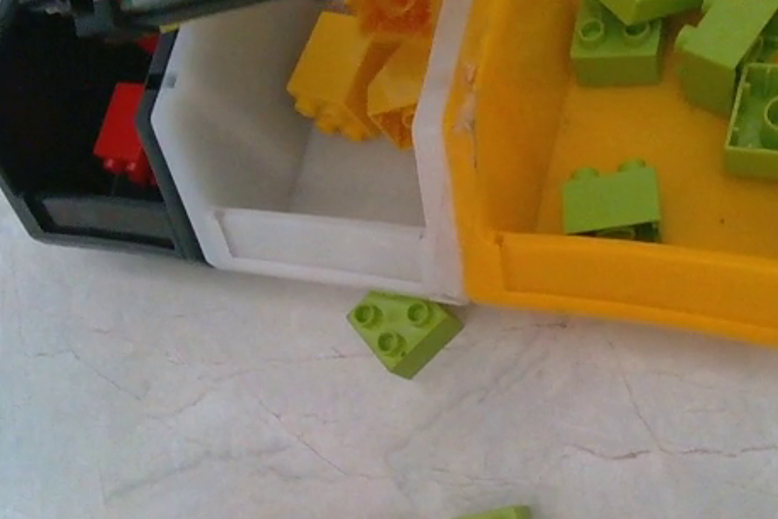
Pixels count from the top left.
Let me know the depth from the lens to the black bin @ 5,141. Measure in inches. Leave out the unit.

12.1

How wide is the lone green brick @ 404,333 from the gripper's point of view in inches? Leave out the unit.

1.4

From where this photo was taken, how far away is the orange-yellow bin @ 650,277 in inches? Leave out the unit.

8.0

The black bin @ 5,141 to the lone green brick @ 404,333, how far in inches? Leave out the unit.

8.5

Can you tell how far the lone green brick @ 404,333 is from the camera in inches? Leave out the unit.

10.1

